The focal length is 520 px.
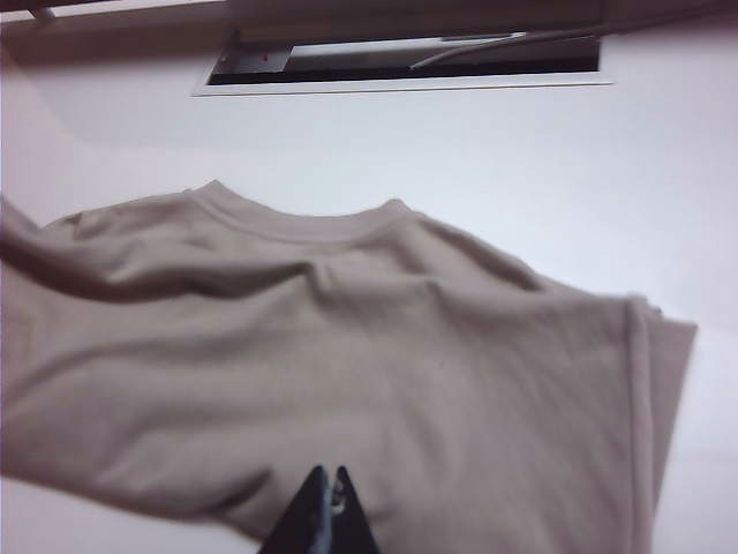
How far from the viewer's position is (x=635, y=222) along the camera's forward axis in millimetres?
345

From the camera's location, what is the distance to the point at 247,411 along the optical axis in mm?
341

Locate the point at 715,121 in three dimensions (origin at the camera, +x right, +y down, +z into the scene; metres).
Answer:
(0.239, -0.108, 0.371)

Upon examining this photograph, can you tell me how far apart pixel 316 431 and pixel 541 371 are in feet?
0.457

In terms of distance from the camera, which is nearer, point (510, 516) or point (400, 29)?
point (510, 516)

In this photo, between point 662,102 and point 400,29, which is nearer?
point 662,102

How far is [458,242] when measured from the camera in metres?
0.353

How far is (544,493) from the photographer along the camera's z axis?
26.4 cm

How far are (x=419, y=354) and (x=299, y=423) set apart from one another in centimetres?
8.6

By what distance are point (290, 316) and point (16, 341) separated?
7.76 inches

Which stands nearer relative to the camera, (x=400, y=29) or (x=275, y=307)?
(x=275, y=307)

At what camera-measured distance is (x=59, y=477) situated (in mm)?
335

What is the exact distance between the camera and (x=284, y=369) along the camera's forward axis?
0.349 meters

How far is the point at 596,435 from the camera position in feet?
0.910

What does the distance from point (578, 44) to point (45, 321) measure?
18.49 inches

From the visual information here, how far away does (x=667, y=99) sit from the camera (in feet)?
1.280

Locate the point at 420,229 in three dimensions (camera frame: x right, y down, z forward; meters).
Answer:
(0.031, -0.032, 0.366)

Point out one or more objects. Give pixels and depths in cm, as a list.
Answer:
- shirt (303, 223): 41.1 cm
